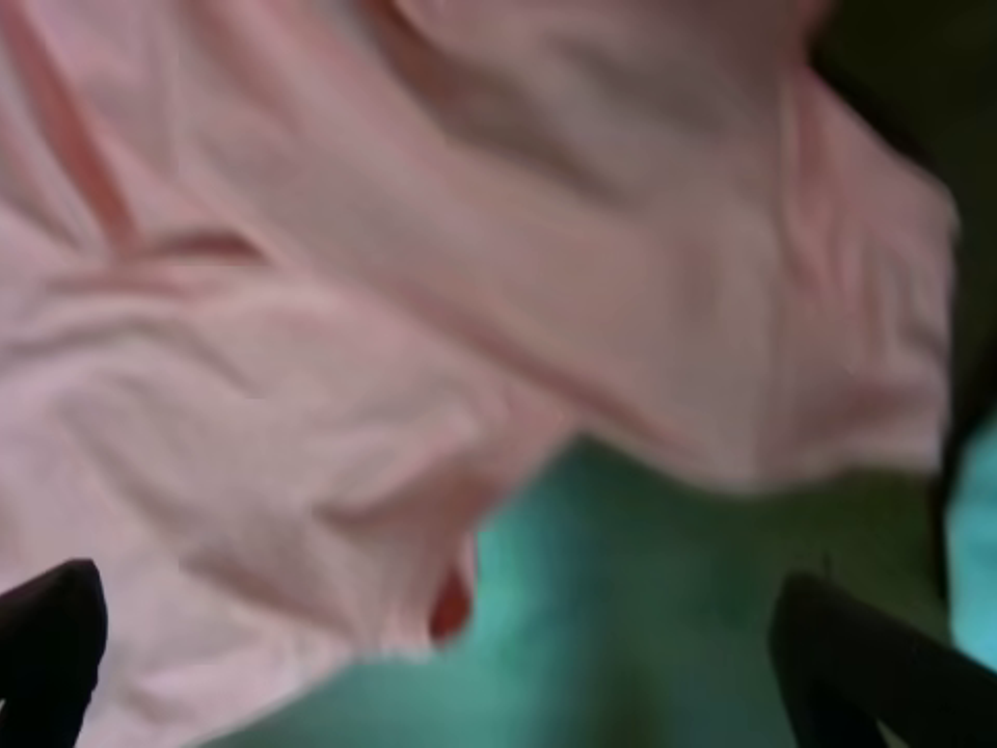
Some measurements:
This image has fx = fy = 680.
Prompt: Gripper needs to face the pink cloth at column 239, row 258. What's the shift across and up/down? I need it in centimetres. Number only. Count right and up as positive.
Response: -7.5, +0.5

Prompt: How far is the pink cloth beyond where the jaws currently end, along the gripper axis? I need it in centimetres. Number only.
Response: 17.4

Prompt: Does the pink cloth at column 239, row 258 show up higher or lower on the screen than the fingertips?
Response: higher

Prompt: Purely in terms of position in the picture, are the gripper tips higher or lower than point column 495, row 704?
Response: higher

